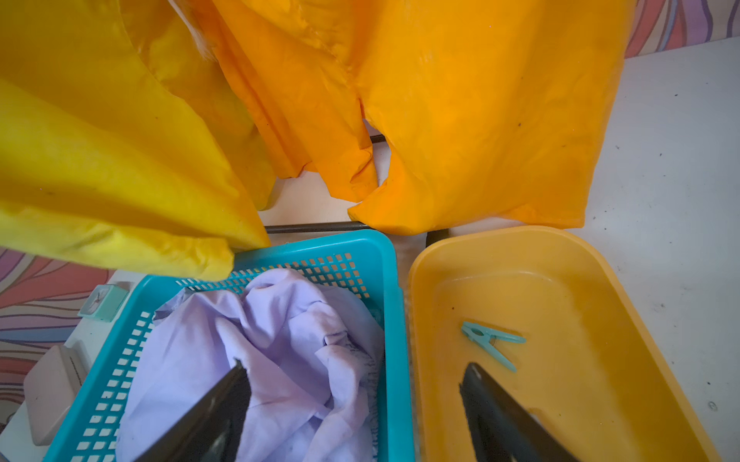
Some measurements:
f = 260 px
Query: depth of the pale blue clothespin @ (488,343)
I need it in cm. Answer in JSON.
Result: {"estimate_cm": 25.9}
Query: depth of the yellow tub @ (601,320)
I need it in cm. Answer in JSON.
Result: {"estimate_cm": 22.1}
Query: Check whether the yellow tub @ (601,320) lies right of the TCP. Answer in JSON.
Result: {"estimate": true}
